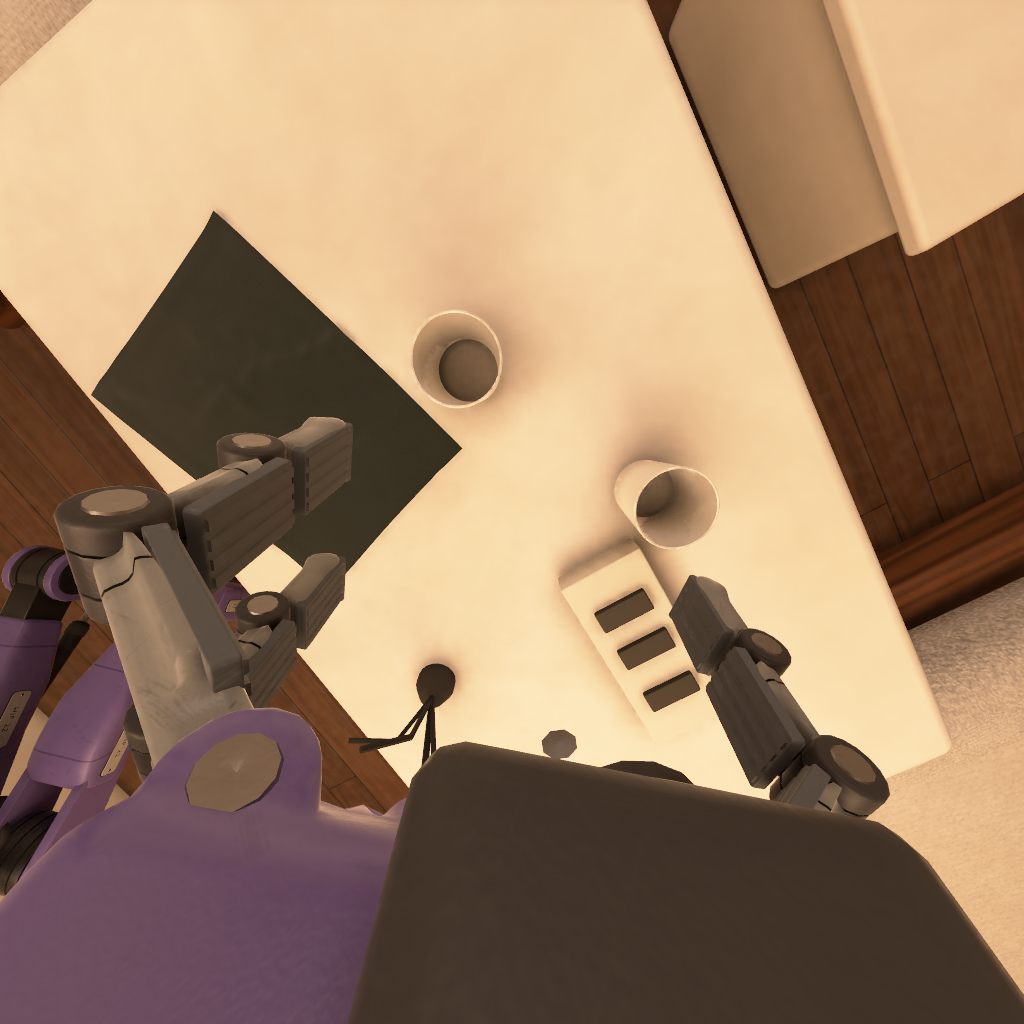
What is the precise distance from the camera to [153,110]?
1.124 ft

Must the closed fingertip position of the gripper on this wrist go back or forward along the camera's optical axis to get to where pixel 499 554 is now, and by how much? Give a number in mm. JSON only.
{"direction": "forward", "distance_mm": 283}

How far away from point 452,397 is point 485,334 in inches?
2.85

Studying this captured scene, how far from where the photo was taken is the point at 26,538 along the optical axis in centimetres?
122.0

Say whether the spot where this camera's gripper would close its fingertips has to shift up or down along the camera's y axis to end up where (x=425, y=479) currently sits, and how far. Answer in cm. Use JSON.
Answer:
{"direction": "up", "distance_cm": 5.1}

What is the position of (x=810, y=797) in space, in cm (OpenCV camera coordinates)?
(6.1, 5.8, 8.2)

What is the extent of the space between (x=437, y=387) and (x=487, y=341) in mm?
59

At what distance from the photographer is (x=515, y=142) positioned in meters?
0.35

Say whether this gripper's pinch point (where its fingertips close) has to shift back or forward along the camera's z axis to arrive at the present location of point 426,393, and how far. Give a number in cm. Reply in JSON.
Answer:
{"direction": "forward", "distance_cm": 15.6}

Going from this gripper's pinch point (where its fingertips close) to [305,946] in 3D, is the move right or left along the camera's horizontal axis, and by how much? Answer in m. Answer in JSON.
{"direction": "left", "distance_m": 0.017}

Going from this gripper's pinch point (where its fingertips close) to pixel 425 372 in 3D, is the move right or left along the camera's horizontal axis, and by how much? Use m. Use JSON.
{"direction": "left", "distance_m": 0.074}

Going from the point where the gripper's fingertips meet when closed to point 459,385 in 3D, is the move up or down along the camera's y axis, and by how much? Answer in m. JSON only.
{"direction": "up", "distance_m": 0.138}

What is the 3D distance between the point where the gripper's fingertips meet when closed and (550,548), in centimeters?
28.4

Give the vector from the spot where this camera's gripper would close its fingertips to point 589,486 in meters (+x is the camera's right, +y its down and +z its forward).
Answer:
(0.078, -0.044, 0.264)

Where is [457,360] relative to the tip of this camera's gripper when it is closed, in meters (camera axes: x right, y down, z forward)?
(-0.054, -0.160, 0.227)

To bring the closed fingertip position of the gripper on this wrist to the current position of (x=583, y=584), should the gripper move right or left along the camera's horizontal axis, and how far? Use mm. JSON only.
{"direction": "right", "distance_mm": 70}

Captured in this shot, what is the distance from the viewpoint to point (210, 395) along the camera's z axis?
0.40m

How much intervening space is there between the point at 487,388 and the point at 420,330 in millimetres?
99

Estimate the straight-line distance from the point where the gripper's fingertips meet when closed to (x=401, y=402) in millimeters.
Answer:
296

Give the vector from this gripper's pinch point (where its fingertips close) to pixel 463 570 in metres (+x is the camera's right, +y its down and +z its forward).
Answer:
(-0.055, 0.047, 0.288)
